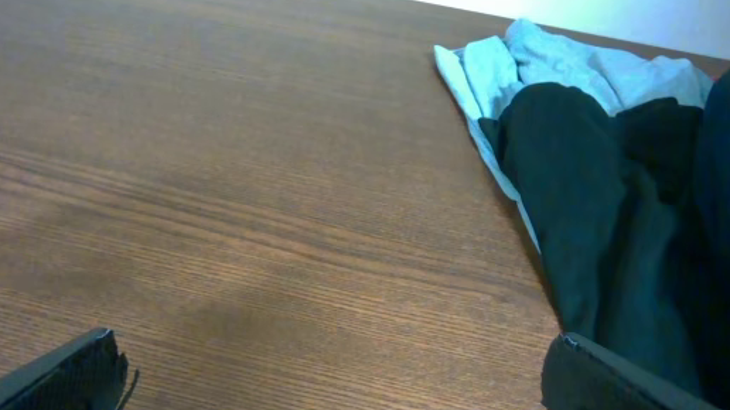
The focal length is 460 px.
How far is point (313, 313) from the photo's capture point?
0.254 m

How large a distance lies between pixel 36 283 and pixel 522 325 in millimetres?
271

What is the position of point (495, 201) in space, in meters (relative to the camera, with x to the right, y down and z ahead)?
(0.094, -0.003, 0.340)

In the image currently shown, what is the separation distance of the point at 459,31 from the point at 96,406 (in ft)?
1.724

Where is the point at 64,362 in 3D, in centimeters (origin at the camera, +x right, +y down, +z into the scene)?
(-5.1, 2.7, 7.4)

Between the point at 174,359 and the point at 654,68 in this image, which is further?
the point at 654,68

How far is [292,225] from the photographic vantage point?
0.964ft

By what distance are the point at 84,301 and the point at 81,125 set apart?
156 mm

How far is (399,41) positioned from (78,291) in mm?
386

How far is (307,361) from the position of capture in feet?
0.773

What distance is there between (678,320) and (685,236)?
55 millimetres

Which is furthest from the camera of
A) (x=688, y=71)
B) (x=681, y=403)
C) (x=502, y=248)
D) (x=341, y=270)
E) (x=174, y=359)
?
(x=688, y=71)

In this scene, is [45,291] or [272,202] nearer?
[45,291]

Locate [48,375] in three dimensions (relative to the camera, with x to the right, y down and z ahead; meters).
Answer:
(-0.050, 0.027, 0.070)

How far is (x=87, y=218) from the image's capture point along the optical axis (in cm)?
27.0

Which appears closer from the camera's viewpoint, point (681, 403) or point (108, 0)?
point (681, 403)

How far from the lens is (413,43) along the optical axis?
0.491m

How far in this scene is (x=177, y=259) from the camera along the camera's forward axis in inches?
10.32

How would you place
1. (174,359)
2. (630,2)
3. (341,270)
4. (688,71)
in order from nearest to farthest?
(174,359)
(341,270)
(688,71)
(630,2)

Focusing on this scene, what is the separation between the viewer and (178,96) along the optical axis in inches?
14.38

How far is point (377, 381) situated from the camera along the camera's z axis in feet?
0.772

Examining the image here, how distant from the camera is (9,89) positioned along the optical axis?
0.338 m

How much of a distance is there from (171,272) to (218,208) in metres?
0.054
